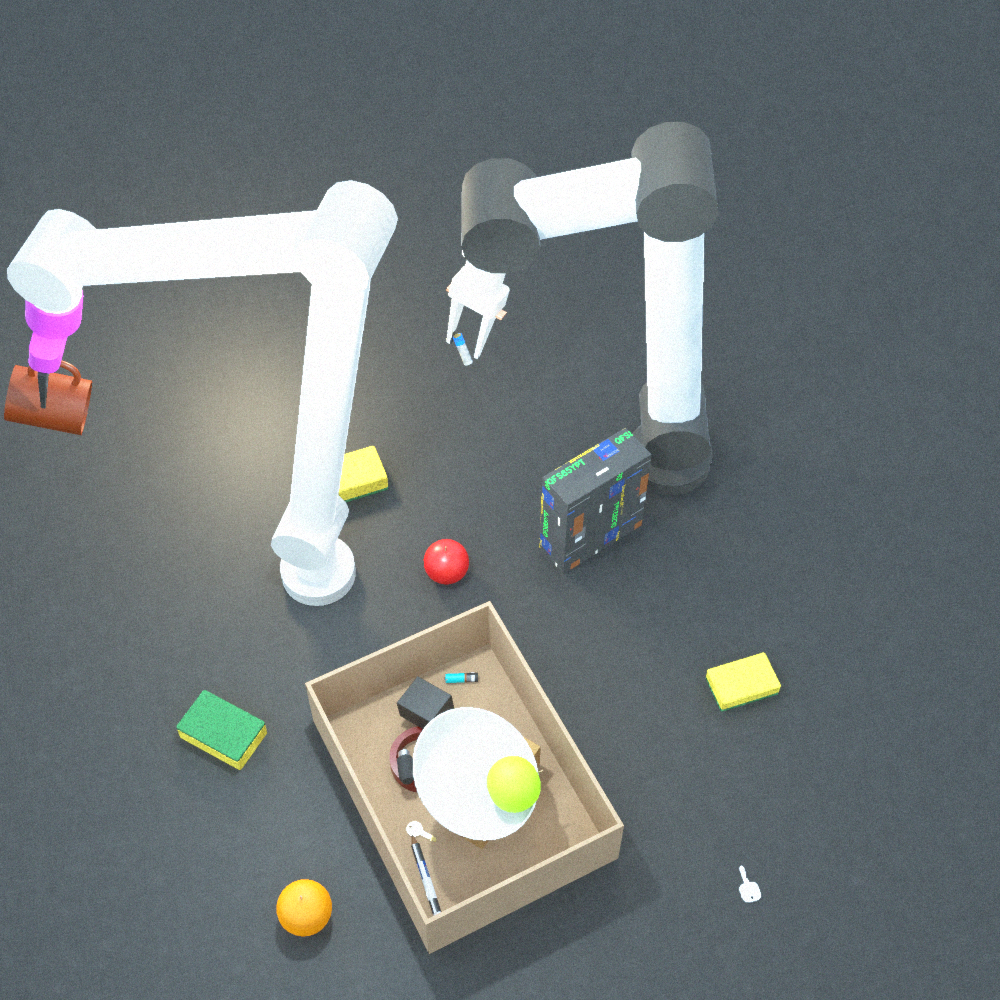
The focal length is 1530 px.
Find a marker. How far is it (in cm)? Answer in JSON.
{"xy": [425, 876], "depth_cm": 214.7}
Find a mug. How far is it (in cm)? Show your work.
Location: (58, 402)
Endpoints: (9, 385), (89, 401)
Size in the image = √((89 - 9)² + (401 - 385)²) = 82 px
Real size ≈ 11.4 cm
Depth = focal length · real size / size in the image = 1530 · 11.4 / 82 = 212.7 cm
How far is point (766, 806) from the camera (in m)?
2.224
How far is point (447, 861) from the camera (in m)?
2.173
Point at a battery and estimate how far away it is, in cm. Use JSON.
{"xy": [461, 677], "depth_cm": 232.4}
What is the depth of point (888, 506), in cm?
252.4
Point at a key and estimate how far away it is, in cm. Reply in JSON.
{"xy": [748, 889], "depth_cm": 214.9}
